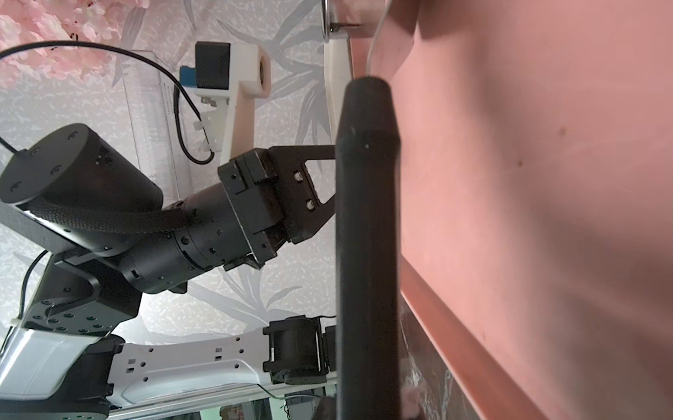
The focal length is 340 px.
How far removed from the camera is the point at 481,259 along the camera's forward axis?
114 millimetres

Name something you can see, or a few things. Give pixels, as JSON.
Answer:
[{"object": "handle", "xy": [364, 279]}]

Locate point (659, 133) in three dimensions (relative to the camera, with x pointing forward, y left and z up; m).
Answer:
(0.048, -0.050, 0.011)

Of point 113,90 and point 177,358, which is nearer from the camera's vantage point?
point 177,358

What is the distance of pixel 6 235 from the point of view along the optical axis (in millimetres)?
766

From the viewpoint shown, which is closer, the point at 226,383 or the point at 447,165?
the point at 447,165

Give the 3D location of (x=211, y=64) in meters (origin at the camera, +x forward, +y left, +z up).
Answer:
(0.248, 0.086, 0.095)

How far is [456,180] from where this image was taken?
0.13 meters

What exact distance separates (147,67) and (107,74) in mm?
78

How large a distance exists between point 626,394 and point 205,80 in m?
0.27

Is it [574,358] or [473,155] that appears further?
[473,155]

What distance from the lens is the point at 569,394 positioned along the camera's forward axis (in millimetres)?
76

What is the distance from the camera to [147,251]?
25.6 centimetres

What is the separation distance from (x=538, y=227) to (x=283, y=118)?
731 millimetres

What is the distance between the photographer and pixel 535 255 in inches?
3.29

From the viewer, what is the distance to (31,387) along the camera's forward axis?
351 millimetres

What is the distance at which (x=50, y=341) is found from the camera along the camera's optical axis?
0.970 ft

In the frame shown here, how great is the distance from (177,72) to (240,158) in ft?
2.05
